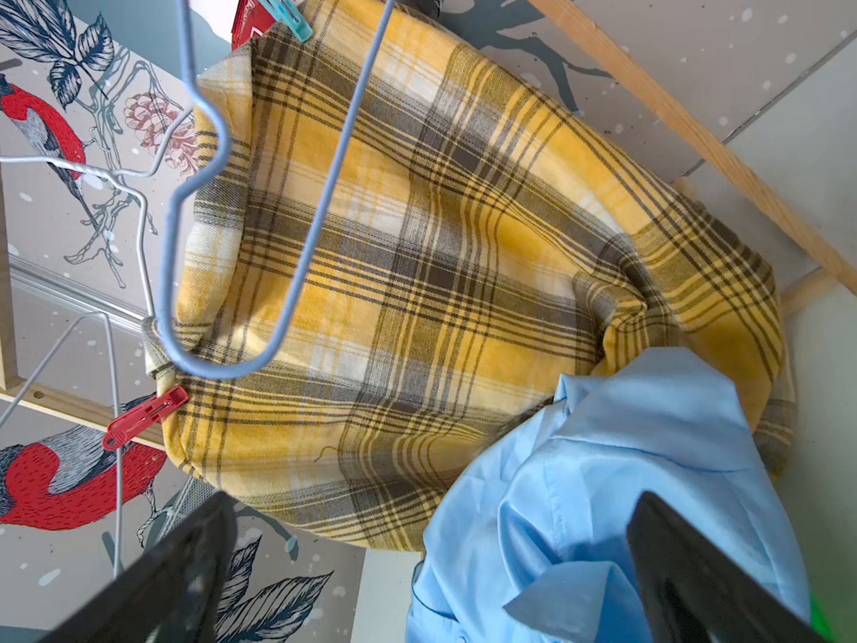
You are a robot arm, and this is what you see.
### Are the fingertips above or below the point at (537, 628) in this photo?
above

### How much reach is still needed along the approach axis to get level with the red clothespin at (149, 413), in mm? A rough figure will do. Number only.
155

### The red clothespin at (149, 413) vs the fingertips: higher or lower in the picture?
higher

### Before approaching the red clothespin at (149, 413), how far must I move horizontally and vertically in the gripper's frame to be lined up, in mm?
206 to the left, then 119 down

